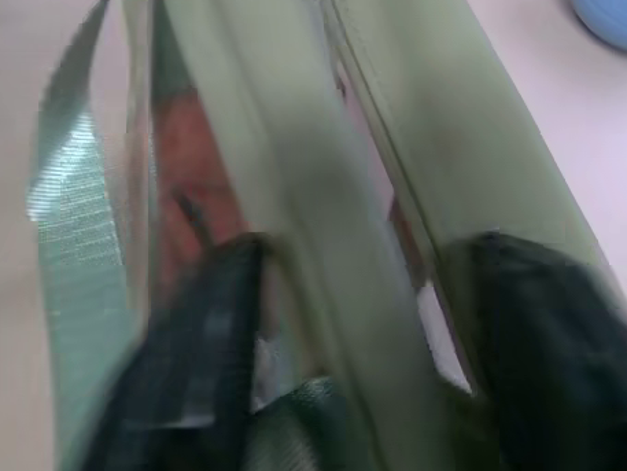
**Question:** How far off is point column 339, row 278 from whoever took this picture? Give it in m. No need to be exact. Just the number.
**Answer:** 0.09

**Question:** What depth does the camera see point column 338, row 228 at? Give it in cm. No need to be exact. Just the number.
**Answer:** 10

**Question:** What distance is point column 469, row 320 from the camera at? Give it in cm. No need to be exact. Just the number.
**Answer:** 9

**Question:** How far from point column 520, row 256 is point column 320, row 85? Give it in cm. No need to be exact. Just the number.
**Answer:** 5

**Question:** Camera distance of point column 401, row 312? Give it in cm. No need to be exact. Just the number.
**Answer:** 9

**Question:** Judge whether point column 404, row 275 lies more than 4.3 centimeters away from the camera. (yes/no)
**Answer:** Yes.

